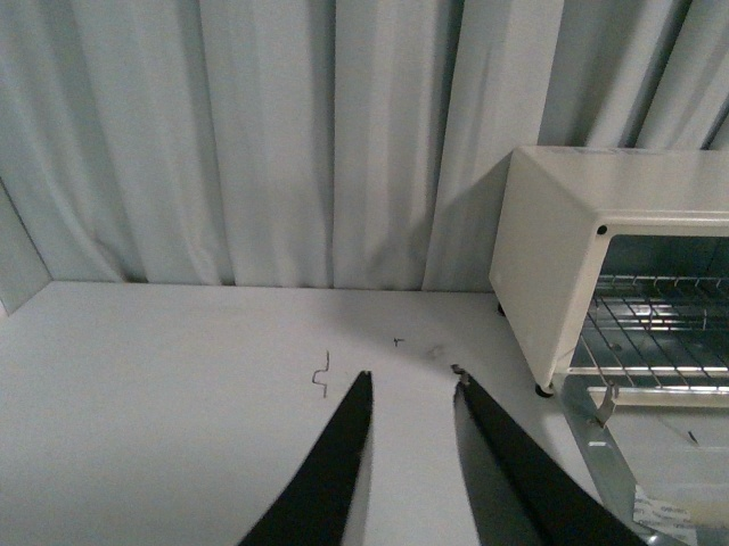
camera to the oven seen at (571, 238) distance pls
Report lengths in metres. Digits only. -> 0.359
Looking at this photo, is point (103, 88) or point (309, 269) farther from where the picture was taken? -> point (309, 269)
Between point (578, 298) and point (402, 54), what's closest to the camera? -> point (578, 298)
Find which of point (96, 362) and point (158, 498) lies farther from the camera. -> point (96, 362)
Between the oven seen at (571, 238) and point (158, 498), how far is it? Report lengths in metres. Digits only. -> 0.383
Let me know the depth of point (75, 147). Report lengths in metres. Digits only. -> 0.495
